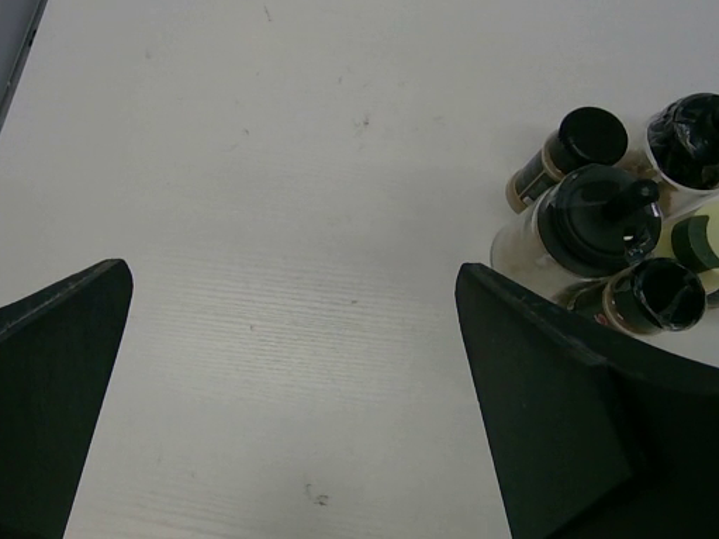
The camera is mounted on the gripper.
> how much distance between gripper fingers and the dark cap at (x=593, y=137)
Report lengths in m. Roughly is fine.
0.25 m
> Relative to the hand, does the pale yellow cap at (x=718, y=239) fall on the left or right?
right
> How far must the jaws travel forward to reach the level of the pale yellow cap at (x=718, y=239) in m? Roughly is fine.
0.10 m
